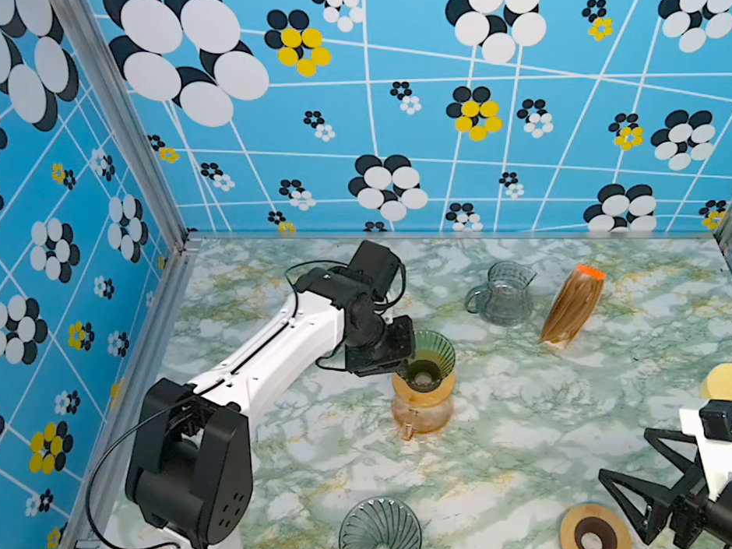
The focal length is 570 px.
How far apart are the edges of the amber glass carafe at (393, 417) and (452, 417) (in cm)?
9.8
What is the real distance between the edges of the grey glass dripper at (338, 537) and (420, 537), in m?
0.11
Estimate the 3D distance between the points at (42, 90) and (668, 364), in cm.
110.1
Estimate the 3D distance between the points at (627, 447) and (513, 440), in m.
0.18
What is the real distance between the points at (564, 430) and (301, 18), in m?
0.80
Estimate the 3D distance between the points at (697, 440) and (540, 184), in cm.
71.4
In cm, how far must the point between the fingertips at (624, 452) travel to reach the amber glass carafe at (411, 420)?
39.8
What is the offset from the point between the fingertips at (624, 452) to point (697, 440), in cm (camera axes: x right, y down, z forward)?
3.5, -4.0, -9.6
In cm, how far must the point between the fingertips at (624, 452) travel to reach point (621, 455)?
29.8
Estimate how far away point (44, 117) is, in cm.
83.9
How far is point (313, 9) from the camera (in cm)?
90.5
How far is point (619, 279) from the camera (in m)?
1.15
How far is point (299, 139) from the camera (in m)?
1.10
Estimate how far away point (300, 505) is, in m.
0.88
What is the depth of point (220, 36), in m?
0.93
